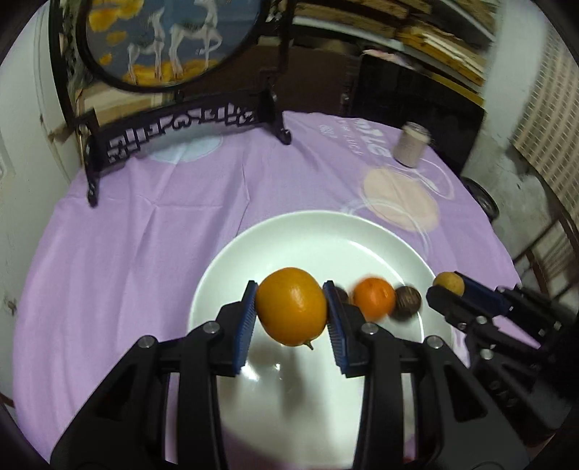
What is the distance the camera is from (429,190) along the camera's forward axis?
1.232 feet

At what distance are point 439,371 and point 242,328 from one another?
0.07 meters

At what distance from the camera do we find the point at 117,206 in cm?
26.0

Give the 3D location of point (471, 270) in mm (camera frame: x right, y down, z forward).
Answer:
(291, 66, 262)

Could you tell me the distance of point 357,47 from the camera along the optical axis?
825 mm

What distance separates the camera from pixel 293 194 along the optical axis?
1.032 feet

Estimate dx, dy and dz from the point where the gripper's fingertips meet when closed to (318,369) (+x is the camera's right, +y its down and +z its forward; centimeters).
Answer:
(2.6, 9.0, 3.7)

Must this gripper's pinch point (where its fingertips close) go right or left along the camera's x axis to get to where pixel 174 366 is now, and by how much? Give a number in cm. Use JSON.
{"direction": "left", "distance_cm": 4.0}

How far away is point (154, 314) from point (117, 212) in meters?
0.18

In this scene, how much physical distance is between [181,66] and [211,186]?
21.0cm

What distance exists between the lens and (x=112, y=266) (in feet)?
0.66

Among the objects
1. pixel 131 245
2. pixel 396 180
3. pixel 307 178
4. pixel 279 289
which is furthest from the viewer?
pixel 396 180

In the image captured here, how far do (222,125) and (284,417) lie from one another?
0.47 m

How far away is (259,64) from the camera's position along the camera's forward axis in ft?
2.64

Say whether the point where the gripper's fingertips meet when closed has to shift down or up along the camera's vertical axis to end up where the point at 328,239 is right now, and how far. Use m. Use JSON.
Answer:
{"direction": "up", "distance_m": 0.023}

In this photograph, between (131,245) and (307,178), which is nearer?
(131,245)

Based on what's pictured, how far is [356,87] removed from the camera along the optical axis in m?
0.86

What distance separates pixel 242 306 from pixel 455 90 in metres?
1.50

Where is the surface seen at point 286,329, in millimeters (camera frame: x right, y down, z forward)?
(-1, 45, 92)

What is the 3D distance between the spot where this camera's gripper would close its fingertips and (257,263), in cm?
9.3

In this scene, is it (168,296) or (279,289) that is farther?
(168,296)

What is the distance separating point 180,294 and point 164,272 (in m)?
0.03

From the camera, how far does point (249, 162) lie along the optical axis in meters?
0.35

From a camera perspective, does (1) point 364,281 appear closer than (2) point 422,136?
Yes

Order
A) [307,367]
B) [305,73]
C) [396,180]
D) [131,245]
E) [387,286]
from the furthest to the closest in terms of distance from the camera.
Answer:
1. [305,73]
2. [396,180]
3. [131,245]
4. [387,286]
5. [307,367]

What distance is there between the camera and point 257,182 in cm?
32.0

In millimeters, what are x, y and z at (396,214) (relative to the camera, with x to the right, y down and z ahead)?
(167, -24, 318)
